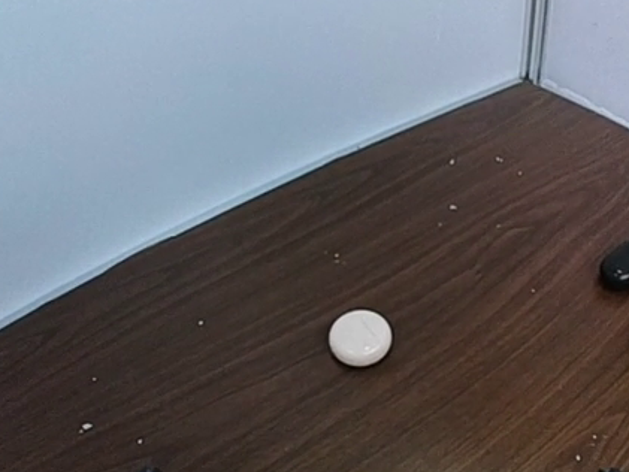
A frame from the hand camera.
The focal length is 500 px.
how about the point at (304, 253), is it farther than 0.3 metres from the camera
yes
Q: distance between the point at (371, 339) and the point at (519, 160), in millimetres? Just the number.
324
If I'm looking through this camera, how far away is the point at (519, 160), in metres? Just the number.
0.567
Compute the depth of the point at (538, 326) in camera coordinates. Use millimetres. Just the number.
386
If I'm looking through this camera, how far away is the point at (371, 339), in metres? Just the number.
0.381
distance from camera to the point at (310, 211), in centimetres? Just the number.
54.2
